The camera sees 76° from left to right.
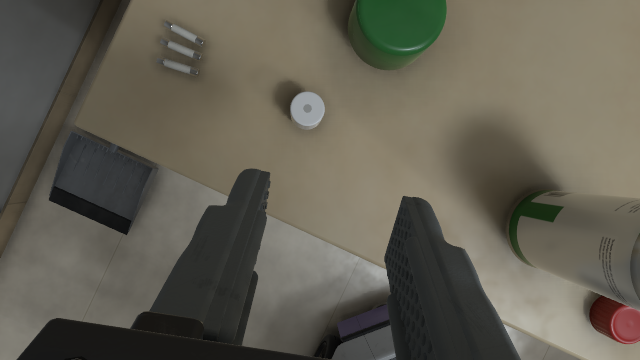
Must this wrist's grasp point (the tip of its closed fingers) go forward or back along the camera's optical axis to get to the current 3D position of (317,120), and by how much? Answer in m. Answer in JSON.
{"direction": "forward", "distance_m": 0.145}

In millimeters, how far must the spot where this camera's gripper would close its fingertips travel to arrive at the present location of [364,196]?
182

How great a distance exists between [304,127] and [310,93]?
0.088ft

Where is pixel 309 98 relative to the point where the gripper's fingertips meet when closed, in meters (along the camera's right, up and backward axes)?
(-0.011, 0.072, -0.145)

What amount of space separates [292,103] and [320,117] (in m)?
0.02

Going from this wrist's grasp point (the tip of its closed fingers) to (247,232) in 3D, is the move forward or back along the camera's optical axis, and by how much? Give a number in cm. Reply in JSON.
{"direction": "back", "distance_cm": 4.4}

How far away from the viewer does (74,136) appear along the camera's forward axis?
116.6 cm

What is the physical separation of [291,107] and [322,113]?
0.02 metres

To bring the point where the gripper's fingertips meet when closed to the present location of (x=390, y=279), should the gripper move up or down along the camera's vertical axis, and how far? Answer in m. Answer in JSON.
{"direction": "down", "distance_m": 0.021}

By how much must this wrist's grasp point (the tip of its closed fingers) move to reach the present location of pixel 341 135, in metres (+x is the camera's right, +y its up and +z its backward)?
(0.013, 0.049, -0.177)

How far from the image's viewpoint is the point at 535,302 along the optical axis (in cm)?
34.3

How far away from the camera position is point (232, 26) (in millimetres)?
322

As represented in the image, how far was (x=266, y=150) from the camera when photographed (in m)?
0.33

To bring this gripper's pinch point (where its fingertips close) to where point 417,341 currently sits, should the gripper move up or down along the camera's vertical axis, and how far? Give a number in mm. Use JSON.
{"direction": "down", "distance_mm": 29}

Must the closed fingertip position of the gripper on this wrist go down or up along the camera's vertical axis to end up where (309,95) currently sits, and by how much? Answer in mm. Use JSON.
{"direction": "up", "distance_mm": 74}

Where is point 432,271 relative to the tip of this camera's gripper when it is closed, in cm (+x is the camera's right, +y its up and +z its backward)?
(2.6, -1.1, 4.4)

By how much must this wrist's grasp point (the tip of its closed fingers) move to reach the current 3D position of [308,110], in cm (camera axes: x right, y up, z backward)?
(-1.2, 6.3, -14.5)

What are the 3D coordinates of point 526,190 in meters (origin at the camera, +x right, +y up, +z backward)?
(0.170, -0.009, -0.340)

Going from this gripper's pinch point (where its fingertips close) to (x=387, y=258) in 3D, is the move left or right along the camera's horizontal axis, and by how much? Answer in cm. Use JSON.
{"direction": "right", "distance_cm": 2.1}

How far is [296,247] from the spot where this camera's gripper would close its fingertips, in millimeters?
1100
